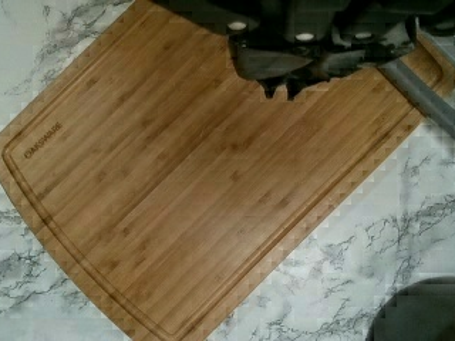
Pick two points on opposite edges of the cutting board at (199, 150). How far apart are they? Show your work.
Actual size ≈ 29.8 cm
Edges: (93, 44), (295, 246)
Apparent size = sqrt((295 - 93)^2 + (246 - 44)^2) = 286 px
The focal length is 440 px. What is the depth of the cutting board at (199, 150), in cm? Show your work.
Distance = focal length * actual size / apparent size = 440 * 29.8 / 286 = 45.8 cm
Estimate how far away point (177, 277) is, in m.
0.42
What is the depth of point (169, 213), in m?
0.43
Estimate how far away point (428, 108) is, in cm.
39.9
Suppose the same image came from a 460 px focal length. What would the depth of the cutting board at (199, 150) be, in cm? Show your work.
Distance = focal length * actual size / apparent size = 460 * 29.8 / 286 = 47.9 cm
